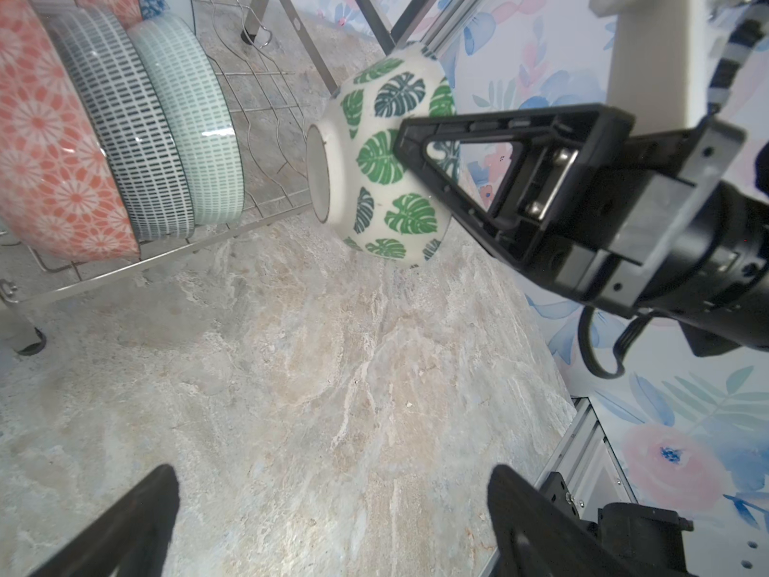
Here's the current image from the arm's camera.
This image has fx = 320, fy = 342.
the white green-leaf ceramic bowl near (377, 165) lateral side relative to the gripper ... right
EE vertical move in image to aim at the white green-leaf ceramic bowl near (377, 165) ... up
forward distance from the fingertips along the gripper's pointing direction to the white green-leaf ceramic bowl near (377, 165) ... 108 mm
